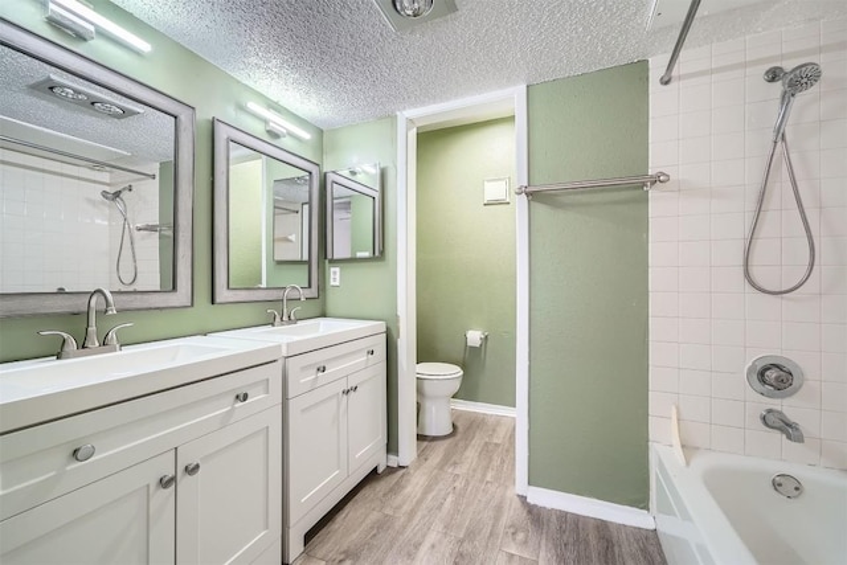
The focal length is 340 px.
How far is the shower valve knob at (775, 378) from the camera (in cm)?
136.0
